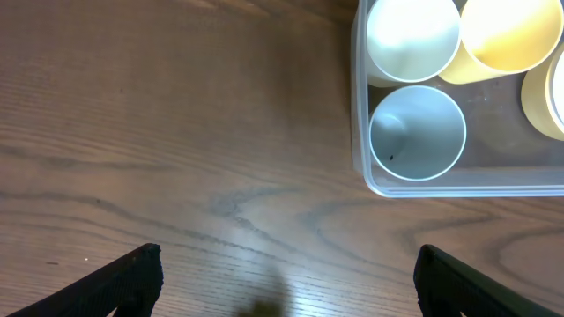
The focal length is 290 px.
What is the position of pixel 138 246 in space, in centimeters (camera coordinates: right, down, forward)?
(-16.4, 9.9, 32.2)

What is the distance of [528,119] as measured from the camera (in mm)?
296

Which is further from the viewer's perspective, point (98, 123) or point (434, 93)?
point (98, 123)

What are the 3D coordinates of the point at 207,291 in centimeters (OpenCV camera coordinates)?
(-8.6, 15.0, 32.2)

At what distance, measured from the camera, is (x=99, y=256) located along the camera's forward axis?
323 mm

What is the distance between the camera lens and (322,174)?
315mm

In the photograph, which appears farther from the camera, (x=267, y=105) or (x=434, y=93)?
(x=267, y=105)

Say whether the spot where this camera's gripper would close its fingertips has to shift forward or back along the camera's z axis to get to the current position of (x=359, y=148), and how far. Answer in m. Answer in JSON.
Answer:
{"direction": "forward", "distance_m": 0.138}

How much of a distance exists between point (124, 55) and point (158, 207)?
0.567ft

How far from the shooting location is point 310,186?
1.035 ft

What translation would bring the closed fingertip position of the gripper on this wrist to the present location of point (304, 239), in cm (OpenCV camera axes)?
(2.4, 5.6, 22.2)

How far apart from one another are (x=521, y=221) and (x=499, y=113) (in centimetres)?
12.2

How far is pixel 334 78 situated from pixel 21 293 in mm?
431

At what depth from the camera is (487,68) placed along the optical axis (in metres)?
0.222

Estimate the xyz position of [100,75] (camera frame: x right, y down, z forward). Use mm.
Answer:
(-205, -94, 317)

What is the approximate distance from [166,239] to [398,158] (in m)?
0.271

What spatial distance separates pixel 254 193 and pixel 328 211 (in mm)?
84

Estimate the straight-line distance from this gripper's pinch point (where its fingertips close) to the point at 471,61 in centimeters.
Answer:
22.5

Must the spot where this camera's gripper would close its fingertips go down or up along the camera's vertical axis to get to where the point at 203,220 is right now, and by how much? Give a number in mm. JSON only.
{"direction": "down", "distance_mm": 35}

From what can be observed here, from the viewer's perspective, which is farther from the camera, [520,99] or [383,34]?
[520,99]

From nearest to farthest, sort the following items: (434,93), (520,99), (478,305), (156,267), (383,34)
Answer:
(478,305) < (156,267) < (434,93) < (383,34) < (520,99)

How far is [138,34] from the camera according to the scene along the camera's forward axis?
0.315 metres

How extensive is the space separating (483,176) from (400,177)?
14.7cm

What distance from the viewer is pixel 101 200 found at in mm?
321

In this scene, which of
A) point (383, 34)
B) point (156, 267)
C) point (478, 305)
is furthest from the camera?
point (383, 34)

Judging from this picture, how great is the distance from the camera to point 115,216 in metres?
0.321

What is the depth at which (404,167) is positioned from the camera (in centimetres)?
28.0
